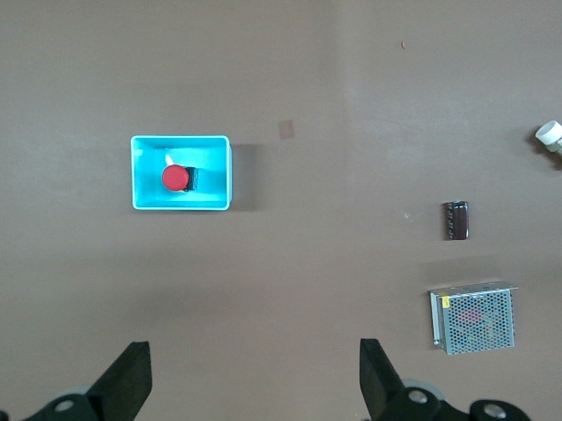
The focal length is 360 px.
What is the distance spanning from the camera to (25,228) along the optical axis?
59.5cm

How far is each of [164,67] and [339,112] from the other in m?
0.29

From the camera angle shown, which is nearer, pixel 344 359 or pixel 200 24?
pixel 200 24

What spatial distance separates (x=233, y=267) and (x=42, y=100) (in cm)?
41.8

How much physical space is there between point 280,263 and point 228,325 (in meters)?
0.14

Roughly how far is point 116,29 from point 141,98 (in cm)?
11.5

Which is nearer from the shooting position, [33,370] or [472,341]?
[472,341]

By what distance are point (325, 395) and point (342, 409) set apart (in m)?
0.04

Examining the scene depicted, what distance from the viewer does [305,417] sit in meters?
0.61

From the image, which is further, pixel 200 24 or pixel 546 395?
pixel 546 395

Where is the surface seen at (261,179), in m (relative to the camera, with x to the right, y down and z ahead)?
(-0.032, -0.051, 0.586)

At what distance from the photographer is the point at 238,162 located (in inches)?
23.00

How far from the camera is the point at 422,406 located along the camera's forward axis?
0.326 ft

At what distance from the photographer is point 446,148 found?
578 millimetres

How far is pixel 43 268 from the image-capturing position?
60.0 centimetres

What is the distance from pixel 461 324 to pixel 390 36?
47.7 centimetres

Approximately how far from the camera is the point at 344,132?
57.8 centimetres

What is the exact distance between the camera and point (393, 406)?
0.10 metres

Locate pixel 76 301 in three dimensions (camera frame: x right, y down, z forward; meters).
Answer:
(-0.354, 0.158, 0.604)

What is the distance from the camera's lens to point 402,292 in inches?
23.47

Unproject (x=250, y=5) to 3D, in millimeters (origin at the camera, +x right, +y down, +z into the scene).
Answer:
(-48, -327, 565)
